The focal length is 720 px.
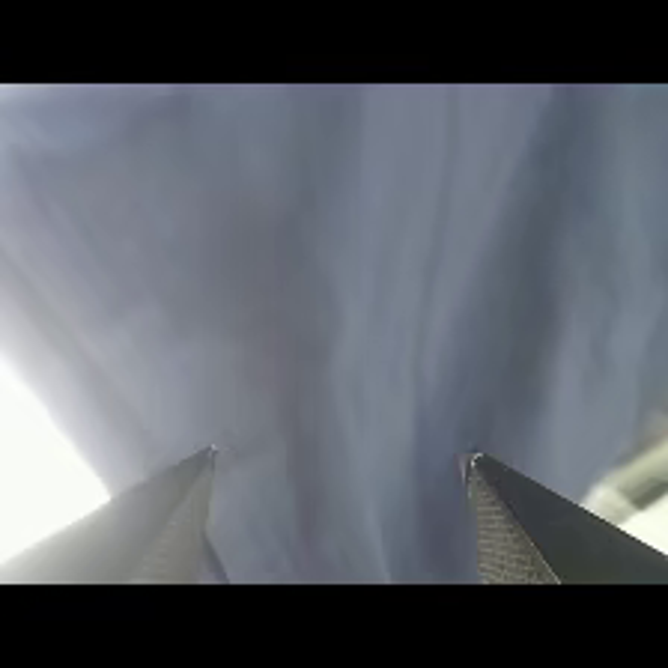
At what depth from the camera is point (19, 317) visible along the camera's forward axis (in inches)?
8.20

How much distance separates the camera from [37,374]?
0.695ft

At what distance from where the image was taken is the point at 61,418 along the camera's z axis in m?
0.216
